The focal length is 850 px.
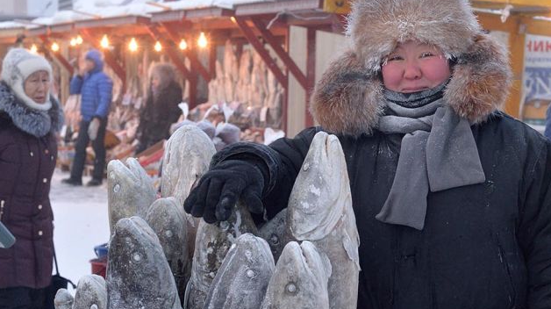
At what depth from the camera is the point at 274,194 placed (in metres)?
1.91

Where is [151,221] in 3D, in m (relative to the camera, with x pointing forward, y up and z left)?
(1.86, -0.15, 0.27)

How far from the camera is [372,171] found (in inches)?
77.8

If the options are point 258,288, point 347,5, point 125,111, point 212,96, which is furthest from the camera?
point 125,111

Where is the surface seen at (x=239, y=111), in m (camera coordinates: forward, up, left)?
(10.70, 0.54, 0.44)

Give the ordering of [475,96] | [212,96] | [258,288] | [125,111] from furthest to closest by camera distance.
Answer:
1. [125,111]
2. [212,96]
3. [475,96]
4. [258,288]

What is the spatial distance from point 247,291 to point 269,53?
372 inches

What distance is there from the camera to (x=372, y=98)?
197cm

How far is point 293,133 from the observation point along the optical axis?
1021 centimetres

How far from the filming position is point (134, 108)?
1380 cm

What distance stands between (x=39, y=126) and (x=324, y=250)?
111 inches

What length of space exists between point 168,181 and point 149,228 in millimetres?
446

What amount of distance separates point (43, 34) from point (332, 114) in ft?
44.9

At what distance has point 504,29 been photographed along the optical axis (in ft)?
25.3

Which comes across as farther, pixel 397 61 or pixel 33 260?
pixel 33 260

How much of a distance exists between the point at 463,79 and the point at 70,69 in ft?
48.6

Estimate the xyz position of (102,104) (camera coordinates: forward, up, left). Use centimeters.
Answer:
(1168, 67, 235)

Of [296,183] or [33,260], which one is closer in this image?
[296,183]

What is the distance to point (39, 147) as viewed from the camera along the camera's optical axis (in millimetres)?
4229

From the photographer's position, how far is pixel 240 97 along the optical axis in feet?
36.4

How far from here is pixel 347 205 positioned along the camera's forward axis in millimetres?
1686

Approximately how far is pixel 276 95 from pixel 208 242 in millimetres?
8729

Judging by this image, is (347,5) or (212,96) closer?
(347,5)
